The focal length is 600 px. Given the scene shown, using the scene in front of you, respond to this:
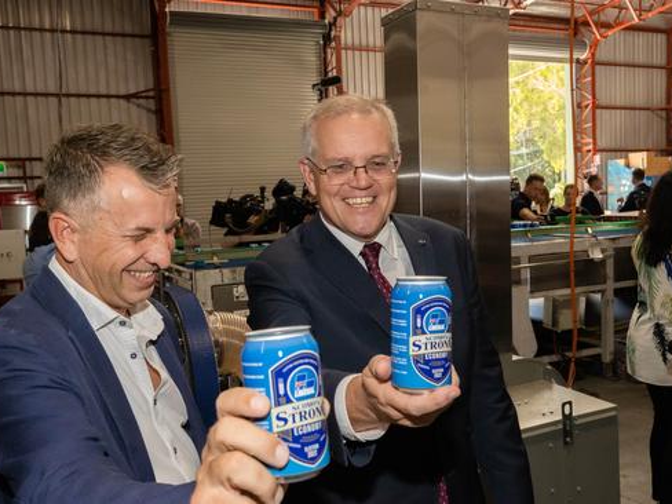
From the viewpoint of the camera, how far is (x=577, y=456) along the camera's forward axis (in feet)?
7.87

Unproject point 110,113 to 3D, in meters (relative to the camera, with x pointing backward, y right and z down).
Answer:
(-10.28, -3.83, -2.35)

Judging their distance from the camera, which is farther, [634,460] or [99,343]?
[634,460]

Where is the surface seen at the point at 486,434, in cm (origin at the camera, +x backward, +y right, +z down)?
(-153, 38, 46)

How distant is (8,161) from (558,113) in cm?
1219

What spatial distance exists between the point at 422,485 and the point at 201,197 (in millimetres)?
9247

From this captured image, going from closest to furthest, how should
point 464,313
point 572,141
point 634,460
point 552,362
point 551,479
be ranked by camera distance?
point 464,313
point 551,479
point 634,460
point 552,362
point 572,141

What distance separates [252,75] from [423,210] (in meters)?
8.56

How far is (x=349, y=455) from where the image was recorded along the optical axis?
109cm

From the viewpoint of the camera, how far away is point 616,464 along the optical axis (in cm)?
246

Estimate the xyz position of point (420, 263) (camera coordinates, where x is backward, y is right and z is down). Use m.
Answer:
(-1.52, 0.21, 0.03)

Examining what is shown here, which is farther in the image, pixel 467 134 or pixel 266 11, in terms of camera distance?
pixel 266 11

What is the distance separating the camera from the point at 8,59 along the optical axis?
9.68m

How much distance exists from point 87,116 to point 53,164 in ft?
32.7

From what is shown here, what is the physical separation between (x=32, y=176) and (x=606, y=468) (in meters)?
9.81

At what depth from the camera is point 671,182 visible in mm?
2749

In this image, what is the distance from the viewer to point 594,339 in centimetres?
605

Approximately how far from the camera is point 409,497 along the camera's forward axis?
53.7 inches

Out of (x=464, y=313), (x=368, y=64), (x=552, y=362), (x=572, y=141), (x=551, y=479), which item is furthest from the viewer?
(x=572, y=141)

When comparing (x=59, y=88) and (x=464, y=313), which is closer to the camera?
(x=464, y=313)

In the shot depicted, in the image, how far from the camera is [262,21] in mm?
10267

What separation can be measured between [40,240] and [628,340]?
3512 millimetres

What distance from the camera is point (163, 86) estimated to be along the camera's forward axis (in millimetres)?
10075
